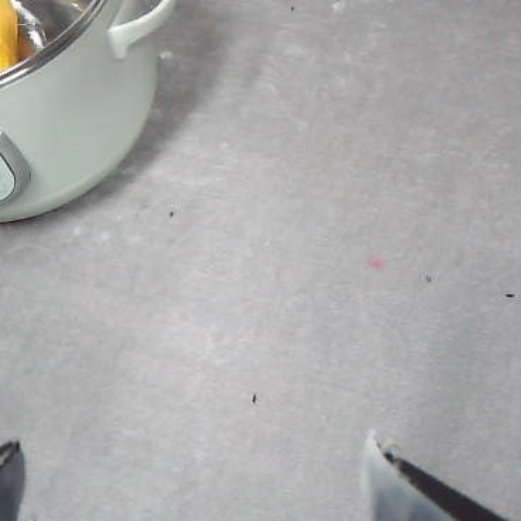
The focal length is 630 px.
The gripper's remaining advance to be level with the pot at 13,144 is 30.9 cm.
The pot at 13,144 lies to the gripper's left.
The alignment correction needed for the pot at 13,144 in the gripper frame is 12.1 cm left and 3.9 cm up.
